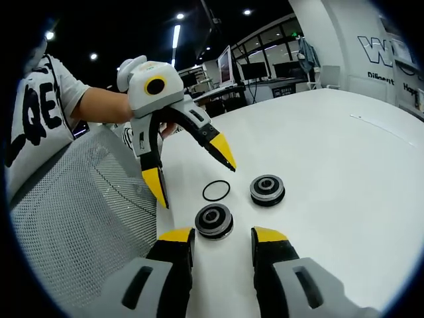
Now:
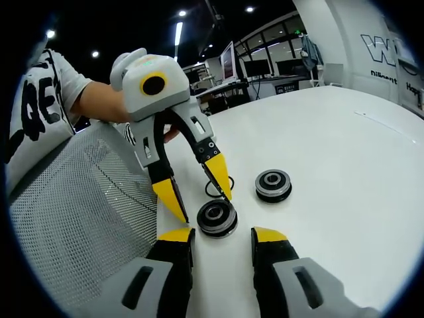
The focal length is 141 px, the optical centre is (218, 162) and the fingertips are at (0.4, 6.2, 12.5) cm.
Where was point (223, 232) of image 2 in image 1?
[220, 234]
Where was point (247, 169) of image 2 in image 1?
[243, 173]
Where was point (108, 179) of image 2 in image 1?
[108, 183]
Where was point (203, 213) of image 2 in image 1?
[201, 216]
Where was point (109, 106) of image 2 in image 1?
[109, 109]
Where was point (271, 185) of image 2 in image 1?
[265, 190]
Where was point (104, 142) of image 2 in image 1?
[102, 146]
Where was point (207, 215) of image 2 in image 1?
[205, 218]
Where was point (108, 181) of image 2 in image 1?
[109, 185]
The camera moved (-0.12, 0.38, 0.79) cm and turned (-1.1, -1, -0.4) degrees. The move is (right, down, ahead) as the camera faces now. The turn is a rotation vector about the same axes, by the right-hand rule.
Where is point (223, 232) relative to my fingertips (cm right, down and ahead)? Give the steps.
Same point in image 1: (220, 234)
Lens distortion: small
With the camera's turn undone = (220, 234) rotated by (1.1, 1, 0.4) degrees = (222, 231)
Disparity in x = 222 − 223 = -1 px, too small to triangulate
Estimated depth ≈ 12.5 cm
Right of the camera ≈ 0.5 cm
Down from the camera ≈ 6.8 cm
Offset = (right, down, depth) − fingertips = (0.5, 6.8, 12.5) − (0.4, 6.2, 12.5) = (0.1, 0.6, 0.0) cm
Between the fingers? yes
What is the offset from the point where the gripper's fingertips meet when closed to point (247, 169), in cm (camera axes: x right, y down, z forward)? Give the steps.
Same point in image 1: (243, 173)
Lens distortion: small
With the camera's turn undone = (243, 173) rotated by (1.1, 1, 0.4) degrees = (245, 170)
Disparity in x = 245 − 247 = -2 px, too small to triangulate
Estimated depth ≈ 21.3 cm
Right of the camera = (x − centre x) × depth ÷ focal length = (247 − 218) × 21.3 ÷ 141 = 4.4 cm
Down from the camera = (y − centre y) × depth ÷ focal length = (169 − 162) × 21.3 ÷ 141 = 1.1 cm
Offset = (right, down, depth) − fingertips = (4.4, 1.1, 21.3) − (0.4, 6.2, 12.5) = (4.0, -5.1, 8.8) cm
Between the fingers? no
